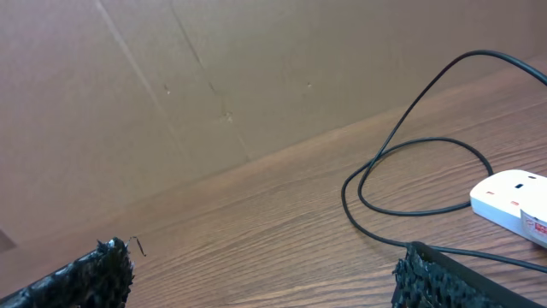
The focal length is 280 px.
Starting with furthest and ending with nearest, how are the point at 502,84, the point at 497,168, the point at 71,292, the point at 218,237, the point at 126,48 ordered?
the point at 126,48 → the point at 502,84 → the point at 218,237 → the point at 497,168 → the point at 71,292

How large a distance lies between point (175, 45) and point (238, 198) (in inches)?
13.50

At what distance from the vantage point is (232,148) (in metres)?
0.662

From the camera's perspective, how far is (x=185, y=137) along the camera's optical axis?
660 millimetres

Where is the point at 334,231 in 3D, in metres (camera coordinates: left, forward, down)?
(-0.082, 0.355, 0.101)

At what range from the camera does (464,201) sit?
1.016 ft

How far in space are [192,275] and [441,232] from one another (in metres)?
0.325

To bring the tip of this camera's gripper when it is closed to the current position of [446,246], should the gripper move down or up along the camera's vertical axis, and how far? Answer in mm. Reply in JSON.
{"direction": "down", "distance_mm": 59}

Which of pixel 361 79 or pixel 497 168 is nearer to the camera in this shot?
pixel 497 168

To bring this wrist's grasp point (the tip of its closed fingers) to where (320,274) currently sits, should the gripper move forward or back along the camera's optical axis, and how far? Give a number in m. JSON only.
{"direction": "forward", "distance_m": 0.214}

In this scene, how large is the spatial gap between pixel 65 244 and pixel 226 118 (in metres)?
0.539

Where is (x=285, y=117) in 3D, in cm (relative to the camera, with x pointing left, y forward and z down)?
(-3.3, 61.9, -7.8)

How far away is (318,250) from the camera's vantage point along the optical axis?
1.113 feet

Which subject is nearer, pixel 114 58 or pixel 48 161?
pixel 114 58

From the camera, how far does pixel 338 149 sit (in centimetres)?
53.8

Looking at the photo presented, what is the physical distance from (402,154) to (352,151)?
0.295ft

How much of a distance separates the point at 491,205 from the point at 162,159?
644 millimetres

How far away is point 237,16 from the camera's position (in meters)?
0.543

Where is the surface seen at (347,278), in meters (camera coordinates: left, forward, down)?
(-0.080, 0.289, 0.131)

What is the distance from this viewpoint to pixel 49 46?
59.7 cm

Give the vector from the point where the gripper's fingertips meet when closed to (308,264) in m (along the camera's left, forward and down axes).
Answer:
(-0.045, 0.231, 0.097)

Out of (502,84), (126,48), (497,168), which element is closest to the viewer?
(497,168)

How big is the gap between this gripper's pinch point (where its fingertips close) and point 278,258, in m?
0.278

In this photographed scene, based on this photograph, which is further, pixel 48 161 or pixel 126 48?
pixel 48 161

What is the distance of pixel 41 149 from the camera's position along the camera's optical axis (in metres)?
0.710

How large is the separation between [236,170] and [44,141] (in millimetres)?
501

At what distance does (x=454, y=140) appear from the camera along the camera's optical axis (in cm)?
40.7
